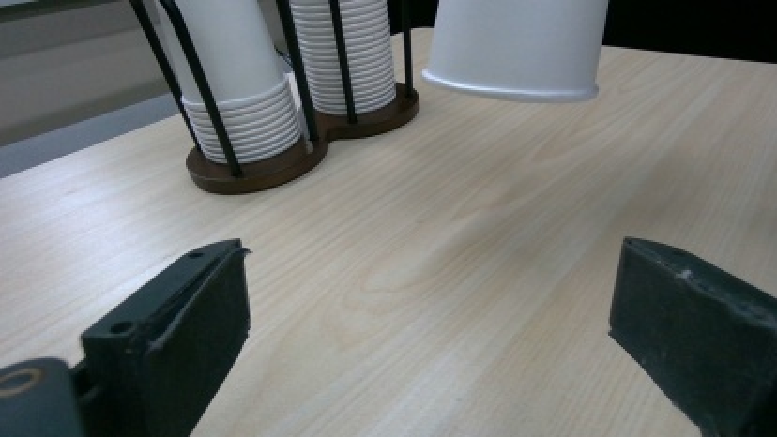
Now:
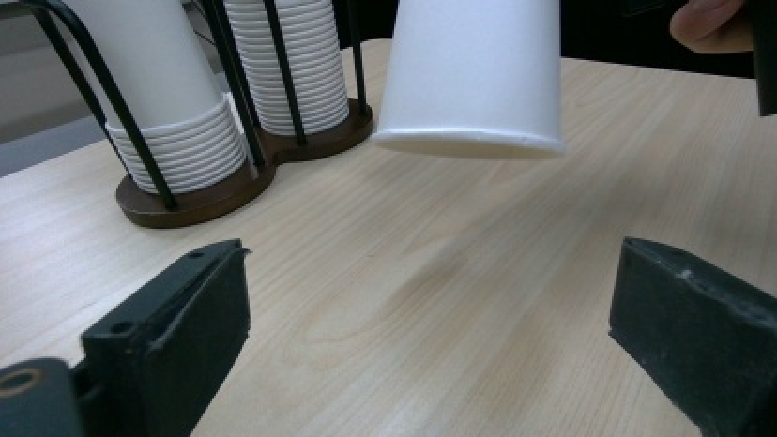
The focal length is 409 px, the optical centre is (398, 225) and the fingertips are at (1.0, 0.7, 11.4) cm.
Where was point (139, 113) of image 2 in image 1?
[216, 88]
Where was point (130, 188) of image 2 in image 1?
[198, 158]
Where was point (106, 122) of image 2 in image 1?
[181, 97]
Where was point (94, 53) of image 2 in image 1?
[184, 34]
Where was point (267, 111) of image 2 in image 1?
[322, 92]
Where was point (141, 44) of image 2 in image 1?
[220, 25]
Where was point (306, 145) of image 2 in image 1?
[356, 123]
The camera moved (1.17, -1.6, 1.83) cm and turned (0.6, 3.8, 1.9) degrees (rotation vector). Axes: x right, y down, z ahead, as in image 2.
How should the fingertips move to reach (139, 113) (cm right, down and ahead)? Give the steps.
In image 1: (216, 88)
Lens distortion: small
Without the rotation = (216, 88) rotated by (-0.6, -3.8, -1.9) degrees = (179, 95)
Shift in x = 179 − 139 = 40 px
Pixels from centre = 179 − 398 = -219 px
Depth = (focal length × move right − pixels from centre × move ahead) / shift = (409 × 1.17 − (-219) × 1.83) / 40 = (478.53 − (-400.77)) / 40 = 879.3 / 40 = 22.0 cm
Right of the camera ≈ -14.1 cm
Down from the camera ≈ -6.1 cm
Offset = (right, down, depth) − fingertips = (-14.1, -6.1, 22.0) − (1.0, 0.7, 11.4) = (-15.1, -6.8, 10.6) cm
Would the fingertips close on that exact spot? no
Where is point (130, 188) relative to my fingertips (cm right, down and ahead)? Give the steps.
In image 1: (198, 158)
Lens distortion: small, but the shift is too small to rely on once the turn is undone
Estimated depth ≈ 27.2 cm
Right of the camera ≈ -18.0 cm
Down from the camera ≈ -2.5 cm
Offset = (right, down, depth) − fingertips = (-18.0, -2.5, 27.2) − (1.0, 0.7, 11.4) = (-19.0, -3.2, 15.8) cm
Would the fingertips close on that exact spot? no
